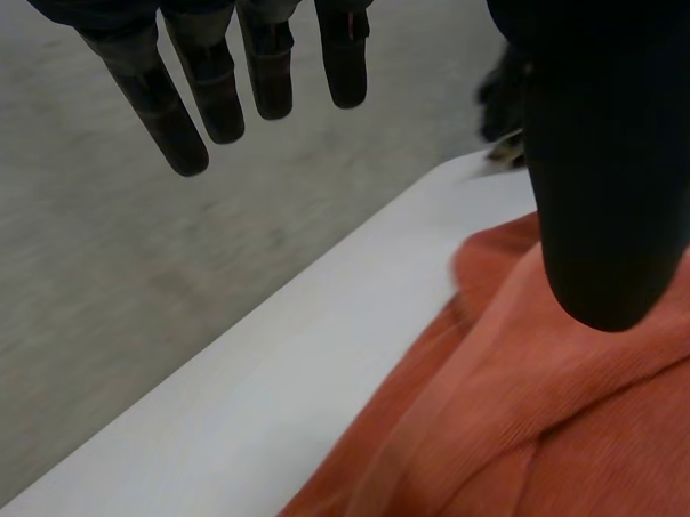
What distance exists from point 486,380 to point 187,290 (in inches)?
19.57

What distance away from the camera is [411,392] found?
0.29 m

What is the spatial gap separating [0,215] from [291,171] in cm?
39.1

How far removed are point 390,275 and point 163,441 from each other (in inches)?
12.11

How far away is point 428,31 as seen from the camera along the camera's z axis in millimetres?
977

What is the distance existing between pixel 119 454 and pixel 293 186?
0.45 m

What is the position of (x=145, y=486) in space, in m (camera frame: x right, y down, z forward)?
(-0.174, 0.199, 0.391)

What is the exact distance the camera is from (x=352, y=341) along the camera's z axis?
0.45 m

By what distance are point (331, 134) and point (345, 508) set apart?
66.5 centimetres

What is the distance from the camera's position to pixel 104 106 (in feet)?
1.89

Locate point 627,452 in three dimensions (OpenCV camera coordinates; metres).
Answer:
(0.123, 0.084, 0.190)

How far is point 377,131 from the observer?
34.09 inches

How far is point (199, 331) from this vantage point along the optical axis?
63.9cm

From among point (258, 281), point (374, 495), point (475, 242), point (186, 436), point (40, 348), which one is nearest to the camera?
point (374, 495)

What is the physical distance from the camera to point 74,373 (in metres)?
0.54

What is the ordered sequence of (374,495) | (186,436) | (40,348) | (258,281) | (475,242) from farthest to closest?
1. (258,281)
2. (40,348)
3. (186,436)
4. (475,242)
5. (374,495)

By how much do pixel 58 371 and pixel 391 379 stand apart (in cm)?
43.9

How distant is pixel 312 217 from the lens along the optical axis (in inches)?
30.09

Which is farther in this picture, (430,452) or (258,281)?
(258,281)

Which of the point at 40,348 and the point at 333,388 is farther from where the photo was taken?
the point at 40,348

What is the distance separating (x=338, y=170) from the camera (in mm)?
803

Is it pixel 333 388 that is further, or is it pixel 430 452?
pixel 333 388

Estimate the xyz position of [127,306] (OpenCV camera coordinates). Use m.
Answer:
(-0.281, 0.062, 0.584)
